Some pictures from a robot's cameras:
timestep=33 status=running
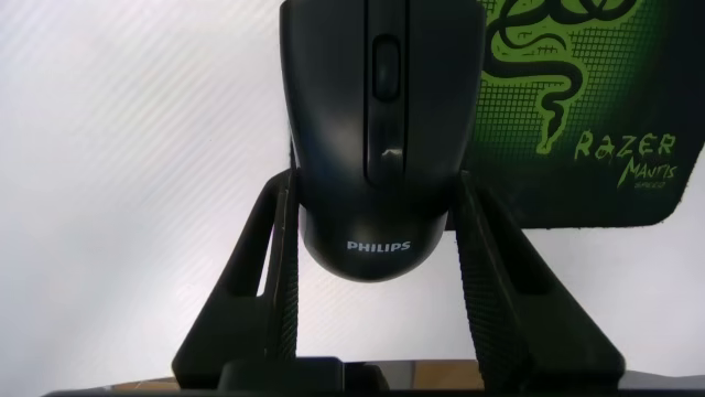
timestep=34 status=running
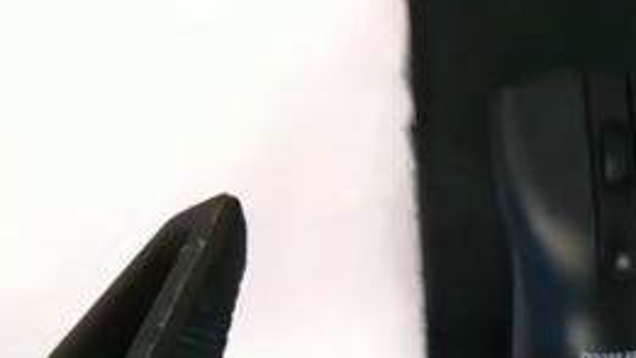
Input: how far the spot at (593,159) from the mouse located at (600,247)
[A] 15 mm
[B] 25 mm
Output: [B]
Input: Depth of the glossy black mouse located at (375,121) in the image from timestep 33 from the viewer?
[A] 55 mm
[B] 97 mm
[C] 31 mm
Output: [B]
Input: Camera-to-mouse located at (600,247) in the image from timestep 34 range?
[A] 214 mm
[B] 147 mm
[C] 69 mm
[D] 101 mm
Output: [A]
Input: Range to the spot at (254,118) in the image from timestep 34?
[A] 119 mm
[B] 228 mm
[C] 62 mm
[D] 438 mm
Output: [B]
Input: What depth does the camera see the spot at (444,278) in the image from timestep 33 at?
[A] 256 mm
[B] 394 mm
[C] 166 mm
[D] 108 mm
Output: [A]
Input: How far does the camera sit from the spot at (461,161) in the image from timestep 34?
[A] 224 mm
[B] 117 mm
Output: [A]
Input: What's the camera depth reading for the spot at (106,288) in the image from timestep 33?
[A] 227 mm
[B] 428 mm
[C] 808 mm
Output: [A]
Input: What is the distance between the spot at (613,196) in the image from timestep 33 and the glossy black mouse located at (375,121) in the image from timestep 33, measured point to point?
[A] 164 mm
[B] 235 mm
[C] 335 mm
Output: [B]
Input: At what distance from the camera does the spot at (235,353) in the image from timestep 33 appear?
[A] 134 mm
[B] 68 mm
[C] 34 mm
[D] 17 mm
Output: [B]
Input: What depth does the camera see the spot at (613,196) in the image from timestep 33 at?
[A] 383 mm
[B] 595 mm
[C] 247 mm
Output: [C]
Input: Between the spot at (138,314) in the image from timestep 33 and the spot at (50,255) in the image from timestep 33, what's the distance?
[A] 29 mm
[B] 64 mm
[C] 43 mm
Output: [B]
